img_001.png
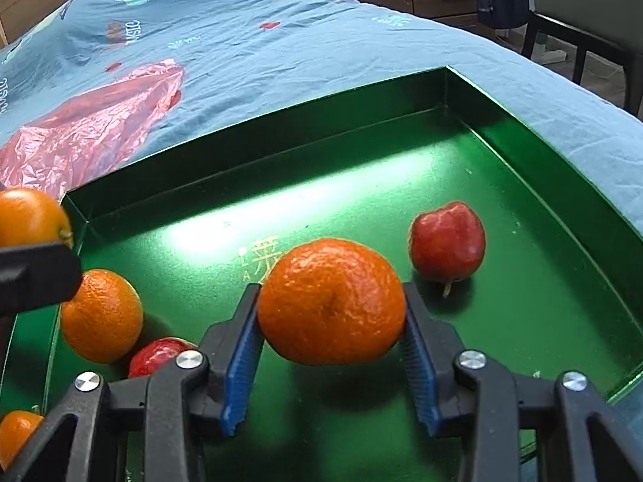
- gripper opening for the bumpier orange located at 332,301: 0.042 m
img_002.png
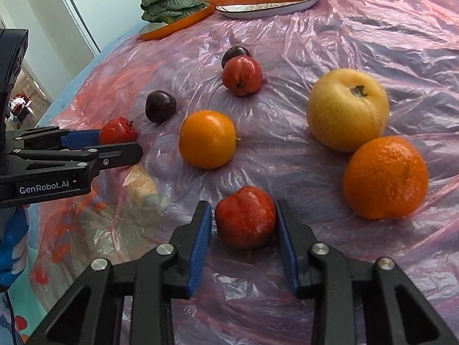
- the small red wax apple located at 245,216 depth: 0.098 m
